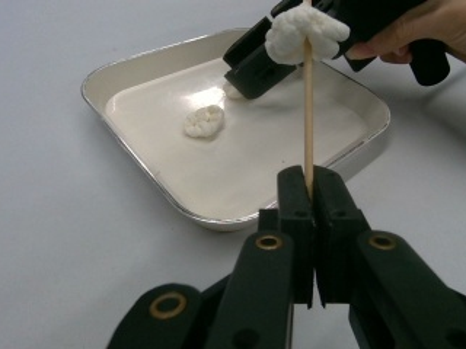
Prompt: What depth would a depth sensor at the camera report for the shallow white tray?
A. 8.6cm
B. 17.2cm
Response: B

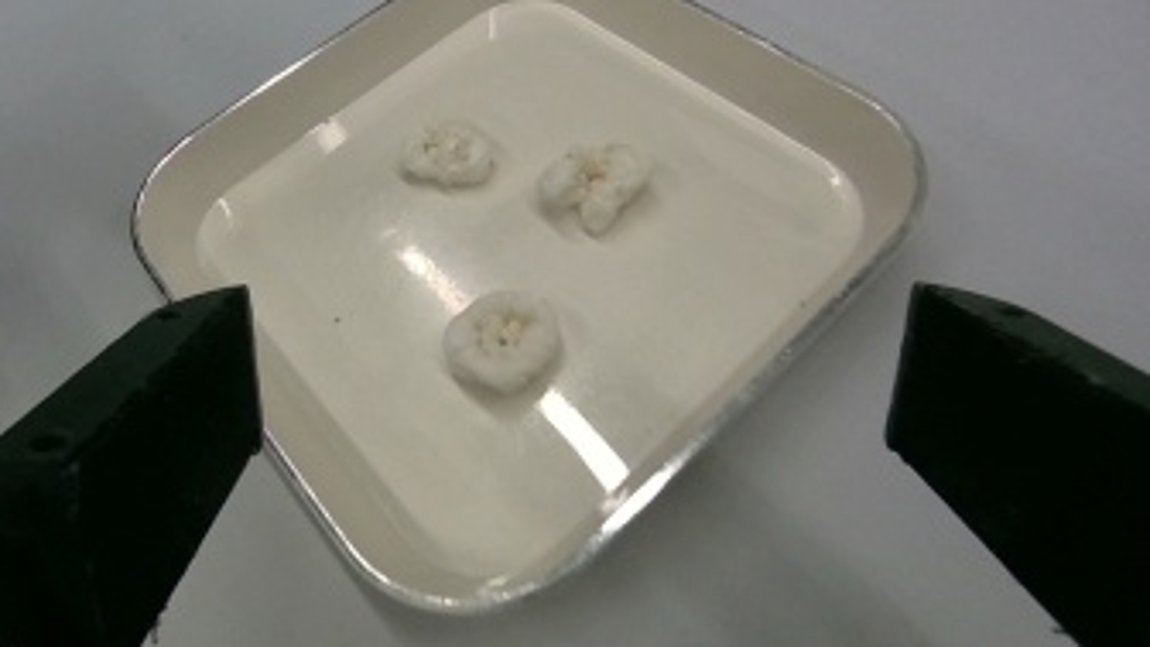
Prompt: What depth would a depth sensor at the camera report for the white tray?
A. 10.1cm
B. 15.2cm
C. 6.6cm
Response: B

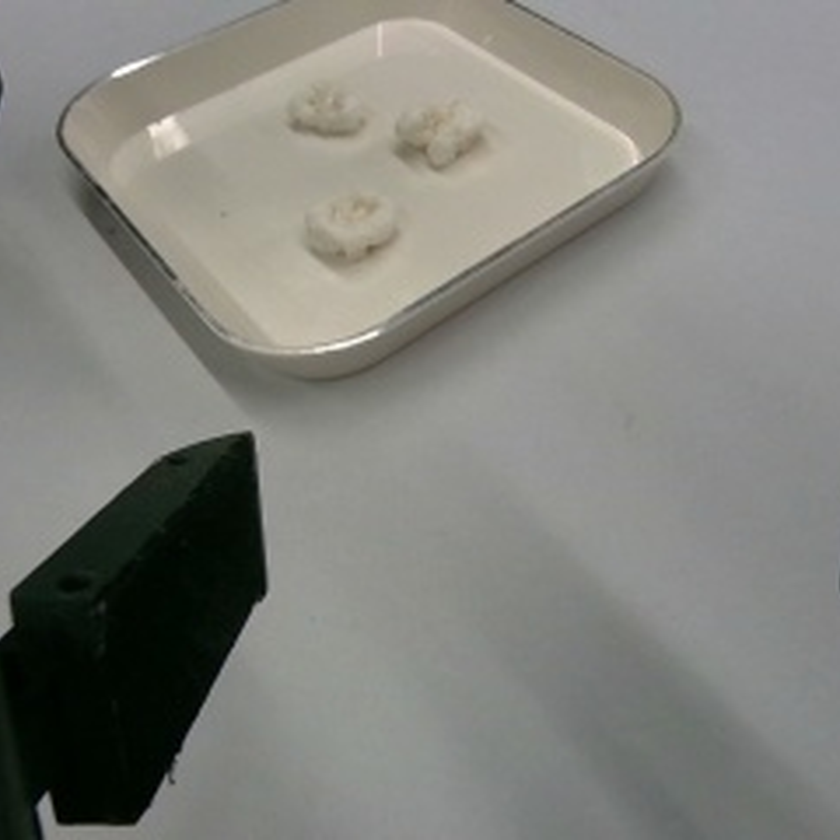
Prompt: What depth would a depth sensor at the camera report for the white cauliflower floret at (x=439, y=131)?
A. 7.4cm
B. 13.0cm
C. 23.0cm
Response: C

